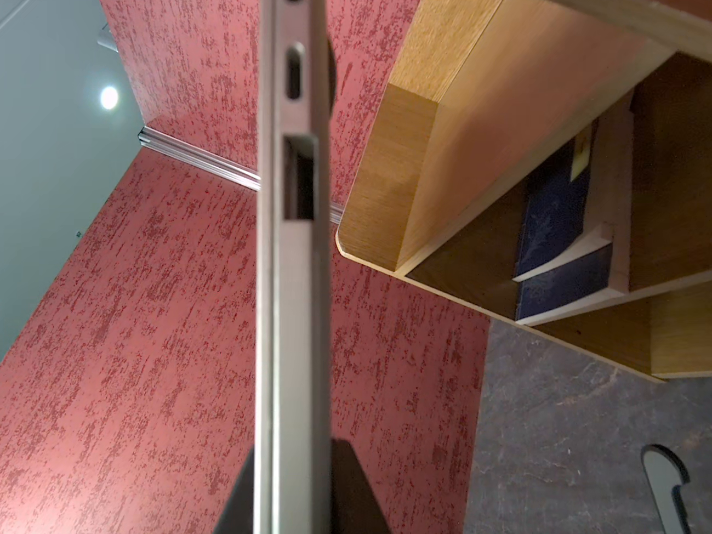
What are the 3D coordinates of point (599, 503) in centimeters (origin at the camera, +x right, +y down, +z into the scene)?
(28.3, 26.1, 50.4)

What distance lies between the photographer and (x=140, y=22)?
1.949 feet

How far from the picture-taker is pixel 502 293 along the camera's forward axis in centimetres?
46.3

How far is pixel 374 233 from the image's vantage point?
444mm

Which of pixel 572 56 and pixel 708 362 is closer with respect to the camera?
pixel 572 56

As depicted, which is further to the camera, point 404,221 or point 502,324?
point 502,324

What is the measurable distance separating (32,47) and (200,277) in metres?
1.64

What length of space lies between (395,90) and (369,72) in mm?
112

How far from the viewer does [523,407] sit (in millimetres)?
687

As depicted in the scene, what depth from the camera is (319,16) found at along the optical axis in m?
0.07

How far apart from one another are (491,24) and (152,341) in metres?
0.76

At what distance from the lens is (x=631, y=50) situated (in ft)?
0.57

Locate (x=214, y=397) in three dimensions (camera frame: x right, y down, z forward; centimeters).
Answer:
(-29.2, 24.9, 72.5)

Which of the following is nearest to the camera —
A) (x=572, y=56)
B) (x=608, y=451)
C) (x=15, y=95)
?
(x=572, y=56)

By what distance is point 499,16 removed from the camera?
389 mm

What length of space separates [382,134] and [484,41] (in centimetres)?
14.1

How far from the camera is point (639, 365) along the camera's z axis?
47.9 centimetres

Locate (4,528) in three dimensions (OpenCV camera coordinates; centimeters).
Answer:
(-60.3, 42.2, 55.5)

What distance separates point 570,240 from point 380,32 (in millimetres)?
369

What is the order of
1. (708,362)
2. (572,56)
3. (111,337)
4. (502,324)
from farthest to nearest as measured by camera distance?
1. (502,324)
2. (111,337)
3. (708,362)
4. (572,56)

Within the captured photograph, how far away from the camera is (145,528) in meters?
0.62

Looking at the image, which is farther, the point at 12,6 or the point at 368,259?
the point at 12,6

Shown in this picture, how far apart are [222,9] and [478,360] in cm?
84.5
